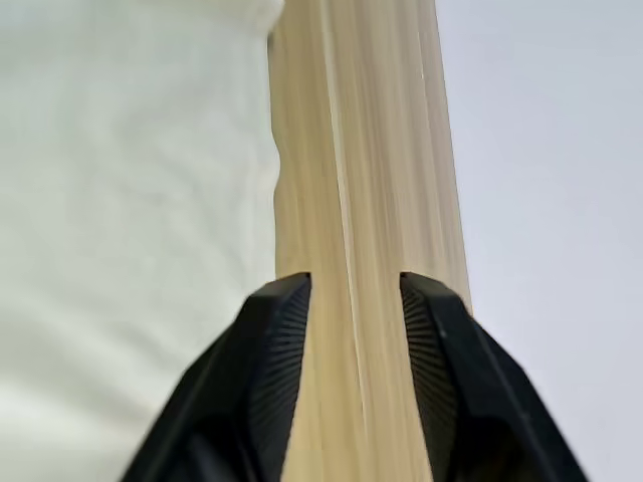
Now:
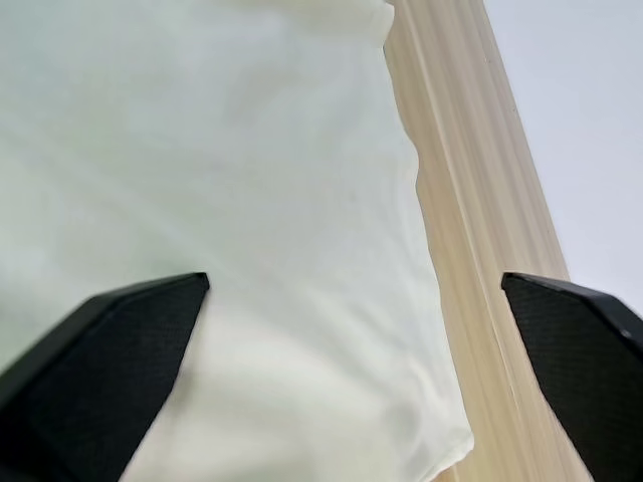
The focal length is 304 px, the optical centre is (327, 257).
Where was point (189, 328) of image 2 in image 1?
out of view
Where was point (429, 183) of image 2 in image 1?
[306, 209]
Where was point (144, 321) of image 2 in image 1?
on the gripper
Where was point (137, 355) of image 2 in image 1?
on the gripper
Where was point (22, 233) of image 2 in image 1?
out of view
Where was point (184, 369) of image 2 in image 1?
out of view
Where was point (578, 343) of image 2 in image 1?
on the gripper
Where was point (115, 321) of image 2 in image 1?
on the gripper
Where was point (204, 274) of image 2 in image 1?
out of view
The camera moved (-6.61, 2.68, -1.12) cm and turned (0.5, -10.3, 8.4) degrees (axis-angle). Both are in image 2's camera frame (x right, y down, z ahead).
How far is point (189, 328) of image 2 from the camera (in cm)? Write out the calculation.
Same point in image 1: out of view, so can't triangulate
Depth ≈ 8.3 cm
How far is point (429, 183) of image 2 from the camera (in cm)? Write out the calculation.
Same point in image 1: (306, 209)
Lens distortion: small
Without the rotation = (306, 209) rotated by (-0.5, 10.3, -8.4) degrees = (354, 211)
Shift in x = 354 - 429 = -75 px
Pixels from centre = 354 - 327 = 27 px
Depth = (focal length * move right - pixels from centre * move ahead) / shift = (304 * (-6.61) - 27 * (-1.12)) / (-75) = (-2009.44 - (-30.24)) / (-75) = -1979.2 / (-75) = 26.4 cm
